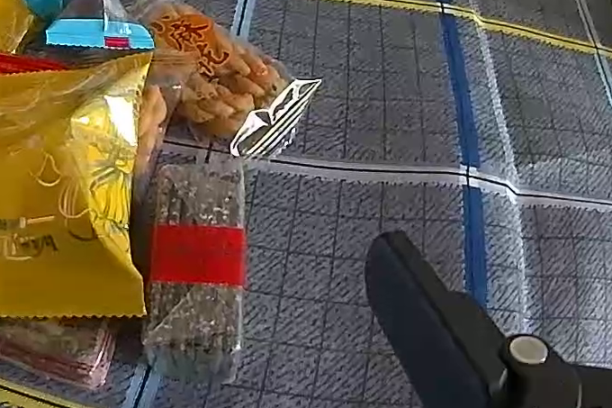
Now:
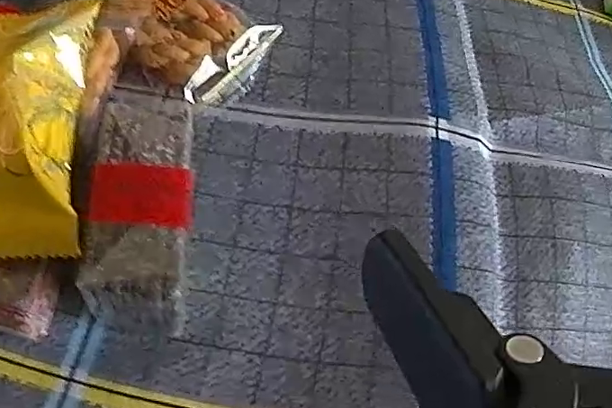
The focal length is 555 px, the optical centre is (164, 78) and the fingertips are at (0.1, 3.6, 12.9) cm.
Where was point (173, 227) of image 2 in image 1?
[231, 286]
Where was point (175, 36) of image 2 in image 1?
[220, 91]
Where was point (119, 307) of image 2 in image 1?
[178, 359]
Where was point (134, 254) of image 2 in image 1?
[196, 313]
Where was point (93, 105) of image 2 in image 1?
[144, 164]
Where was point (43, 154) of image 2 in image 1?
[105, 218]
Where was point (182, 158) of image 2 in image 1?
[237, 218]
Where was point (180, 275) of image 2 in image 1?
[239, 330]
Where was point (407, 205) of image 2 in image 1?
[441, 252]
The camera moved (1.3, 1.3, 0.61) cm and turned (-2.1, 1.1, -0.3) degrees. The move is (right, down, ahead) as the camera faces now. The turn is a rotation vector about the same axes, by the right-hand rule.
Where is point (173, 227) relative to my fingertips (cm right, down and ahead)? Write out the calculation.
Match in image 1: (231, 286)
Lens distortion: too large to triangulate
Depth ≈ 13.8 cm
Right of the camera = (x - centre x) * depth / focal length = (173 - 164) * 13.8 / 555 = 0.2 cm
Down from the camera = (y - centre y) * depth / focal length = (227 - 78) * 13.8 / 555 = 3.7 cm
Offset = (right, down, depth) - fingertips = (0.2, 3.7, 13.8) - (0.1, 3.6, 12.9) = (0.1, 0.1, 0.9) cm
Would the fingertips close on that exact spot? maybe
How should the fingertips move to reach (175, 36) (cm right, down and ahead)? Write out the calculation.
Match in image 1: (220, 91)
Lens distortion: small
Corrected for the turn = (220, 91) rotated by (2.1, -1.1, 0.3) degrees = (209, 71)
Disparity in y = 71 - 36 = 35 px
Pixels from centre = 71 - 78 = -7 px
Depth = (focal length * move down - pixels from centre * move ahead) / disparity = (555 * 1.3 - (-7) * 0.61) / 35 = (721.5 - (-4.27)) / 35 = 725.77 / 35 = 20.7 cm
Right of the camera = (x - centre x) * depth / focal length = (175 - 164) * 20.7 / 555 = 0.4 cm
Down from the camera = (y - centre y) * depth / focal length = (36 - 78) * 20.7 / 555 = -1.6 cm
Offset = (right, down, depth) - fingertips = (0.4, -1.6, 20.7) - (0.1, 3.6, 12.9) = (0.3, -5.2, 7.8) cm
Would the fingertips close on that exact spot? no
